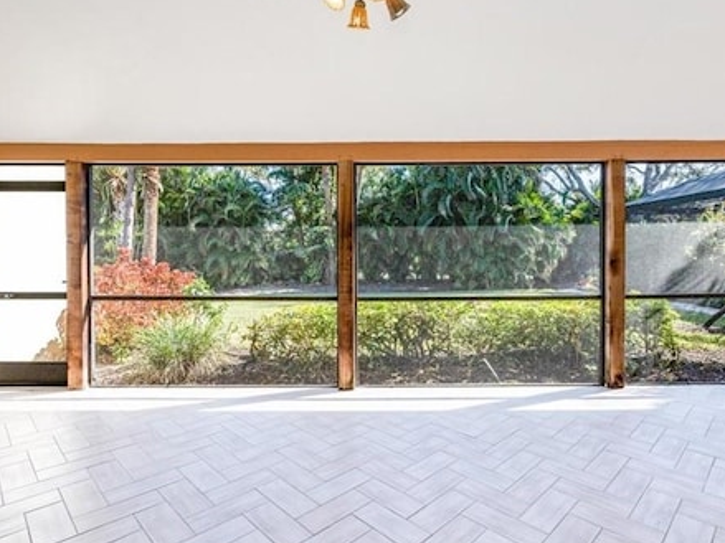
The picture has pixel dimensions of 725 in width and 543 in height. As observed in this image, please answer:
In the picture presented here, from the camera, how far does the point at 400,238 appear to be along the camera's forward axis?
4.41 m

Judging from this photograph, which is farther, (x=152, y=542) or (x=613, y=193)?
(x=613, y=193)

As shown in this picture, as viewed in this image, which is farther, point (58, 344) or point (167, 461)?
point (58, 344)

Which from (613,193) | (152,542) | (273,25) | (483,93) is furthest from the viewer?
(613,193)

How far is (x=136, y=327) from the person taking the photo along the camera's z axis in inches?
179

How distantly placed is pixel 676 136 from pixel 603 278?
56.6 inches

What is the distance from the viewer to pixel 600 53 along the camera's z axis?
299cm

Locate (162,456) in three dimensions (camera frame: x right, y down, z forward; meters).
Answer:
(-1.29, 1.19, 2.97)

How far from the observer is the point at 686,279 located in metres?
4.27

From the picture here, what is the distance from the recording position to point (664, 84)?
325 centimetres

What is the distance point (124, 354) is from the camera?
15.0ft

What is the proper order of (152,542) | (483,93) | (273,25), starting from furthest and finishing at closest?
(483,93) → (273,25) → (152,542)

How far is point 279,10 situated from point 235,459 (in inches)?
114

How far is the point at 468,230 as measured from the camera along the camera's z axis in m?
4.41

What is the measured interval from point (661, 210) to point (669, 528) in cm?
318

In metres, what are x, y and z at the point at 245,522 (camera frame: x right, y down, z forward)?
(-0.58, 1.24, 2.27)

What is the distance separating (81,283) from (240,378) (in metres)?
1.75

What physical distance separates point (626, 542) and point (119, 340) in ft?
14.7

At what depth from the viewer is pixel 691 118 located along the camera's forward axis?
11.8ft

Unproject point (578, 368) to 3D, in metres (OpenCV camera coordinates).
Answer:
(2.15, 0.96, 4.32)

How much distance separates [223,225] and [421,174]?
81.6 inches

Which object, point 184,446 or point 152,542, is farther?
point 184,446

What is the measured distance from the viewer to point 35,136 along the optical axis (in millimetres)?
4007
